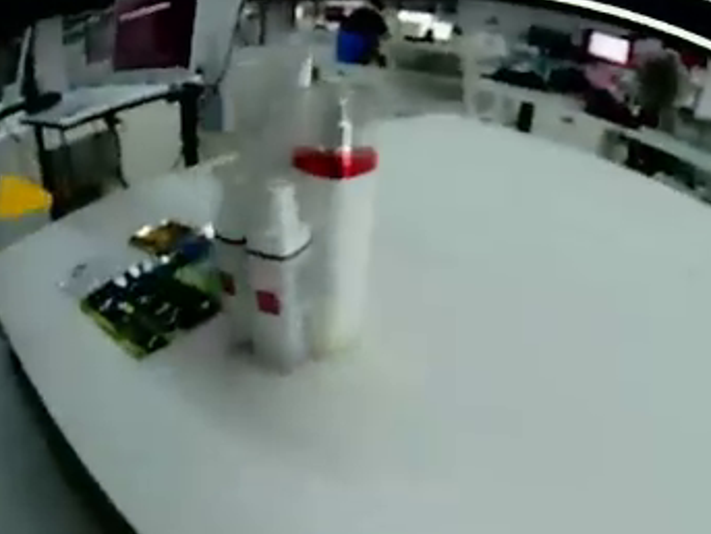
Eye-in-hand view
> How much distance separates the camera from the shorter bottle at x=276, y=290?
~0.236 m
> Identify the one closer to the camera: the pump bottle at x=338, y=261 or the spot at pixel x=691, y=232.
the pump bottle at x=338, y=261
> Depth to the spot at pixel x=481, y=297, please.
~0.358 m
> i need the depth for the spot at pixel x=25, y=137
~1.386 m
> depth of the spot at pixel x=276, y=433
~0.225 m
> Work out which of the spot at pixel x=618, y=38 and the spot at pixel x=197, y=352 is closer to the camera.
the spot at pixel x=197, y=352
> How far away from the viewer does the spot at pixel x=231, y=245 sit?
~0.243 m
